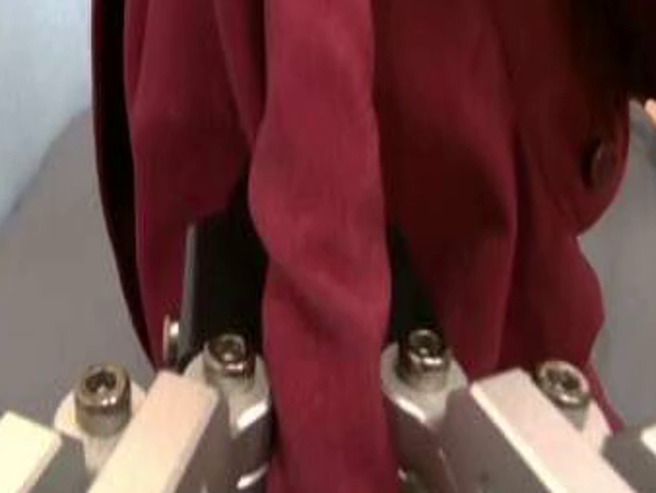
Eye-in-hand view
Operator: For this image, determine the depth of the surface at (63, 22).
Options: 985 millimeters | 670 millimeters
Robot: 670 millimeters
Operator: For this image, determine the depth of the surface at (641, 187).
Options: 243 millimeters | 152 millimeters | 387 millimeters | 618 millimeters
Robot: 618 millimeters
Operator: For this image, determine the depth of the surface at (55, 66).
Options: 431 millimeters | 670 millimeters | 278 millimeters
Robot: 670 millimeters
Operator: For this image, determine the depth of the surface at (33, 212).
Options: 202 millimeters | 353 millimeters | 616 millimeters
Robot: 616 millimeters
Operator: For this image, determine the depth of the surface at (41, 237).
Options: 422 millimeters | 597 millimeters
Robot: 597 millimeters
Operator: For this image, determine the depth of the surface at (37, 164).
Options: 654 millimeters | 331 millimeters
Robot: 654 millimeters
